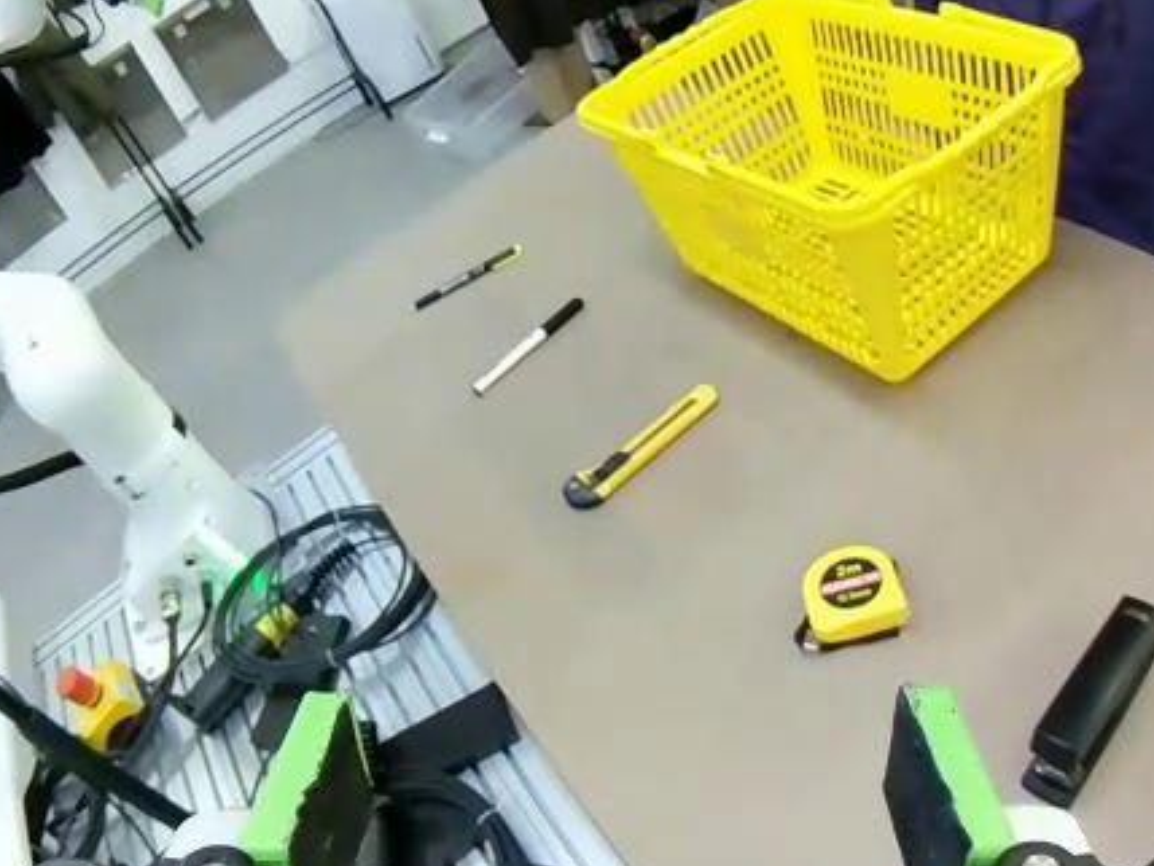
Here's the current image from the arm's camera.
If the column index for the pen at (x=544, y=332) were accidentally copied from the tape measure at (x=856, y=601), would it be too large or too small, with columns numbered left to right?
too large
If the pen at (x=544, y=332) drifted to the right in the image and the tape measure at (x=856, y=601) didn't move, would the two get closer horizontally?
yes
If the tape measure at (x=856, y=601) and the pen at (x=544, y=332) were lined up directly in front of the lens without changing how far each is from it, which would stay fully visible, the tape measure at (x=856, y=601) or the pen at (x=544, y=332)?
the tape measure
